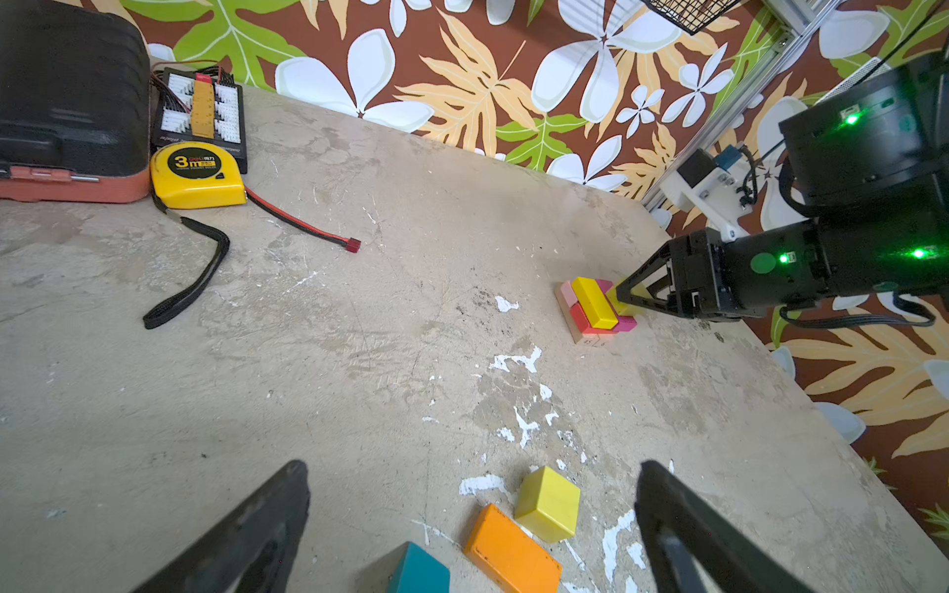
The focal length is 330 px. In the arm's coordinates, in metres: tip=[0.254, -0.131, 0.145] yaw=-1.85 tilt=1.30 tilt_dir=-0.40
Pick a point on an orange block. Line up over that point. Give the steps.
Orange block: at (502, 550)
Going straight down, the gripper lands at: (365, 572)
Error right in the picture ≈ 0.077 m
Error up in the picture ≈ 0.011 m
Picture right, in the arm's axes = (cos(yaw), sin(yaw)) = (cos(-1.85), sin(-1.85)) = (-0.276, -0.961)
Picture up, in the arm's axes = (-sin(yaw), cos(yaw)) = (0.961, -0.276)
Move = error right · picture right + error up · picture up = 0.077 · (-0.276, -0.961) + 0.011 · (0.961, -0.276) = (-0.011, -0.077) m
Target = tip + move = (0.254, -0.131) + (-0.011, -0.077) = (0.243, -0.208) m
Distance to move = √((-0.011)² + (-0.077)²) = 0.078 m
Lined up already (within 0.02 m)? 0.078 ≥ 0.02, so no
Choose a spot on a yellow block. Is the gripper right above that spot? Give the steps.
Yellow block: at (594, 303)
Going straight down, the gripper lands at: (365, 572)
Error right in the picture ≈ 0.190 m
Error up in the picture ≈ 0.220 m
Picture right, in the arm's axes = (cos(yaw), sin(yaw)) = (cos(-1.85), sin(-1.85)) = (-0.276, -0.961)
Picture up, in the arm's axes = (-sin(yaw), cos(yaw)) = (0.961, -0.276)
Move = error right · picture right + error up · picture up = 0.190 · (-0.276, -0.961) + 0.220 · (0.961, -0.276) = (0.159, -0.243) m
Target = tip + move = (0.254, -0.131) + (0.159, -0.243) = (0.413, -0.374) m
Distance to move = √(0.159² + (-0.243)²) = 0.290 m
Lined up (within 0.02 m)? 0.290 ≥ 0.02, so no
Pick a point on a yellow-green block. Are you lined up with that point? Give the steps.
Yellow-green block: at (548, 499)
Going straight down, the gripper lands at: (365, 572)
Error right in the picture ≈ 0.105 m
Error up in the picture ≈ 0.036 m
Picture right, in the arm's axes = (cos(yaw), sin(yaw)) = (cos(-1.85), sin(-1.85)) = (-0.276, -0.961)
Picture up, in the arm's axes = (-sin(yaw), cos(yaw)) = (0.961, -0.276)
Move = error right · picture right + error up · picture up = 0.105 · (-0.276, -0.961) + 0.036 · (0.961, -0.276) = (0.006, -0.111) m
Target = tip + move = (0.254, -0.131) + (0.006, -0.111) = (0.260, -0.242) m
Distance to move = √(0.006² + (-0.111)²) = 0.111 m
Lined up (within 0.02 m)? 0.111 ≥ 0.02, so no
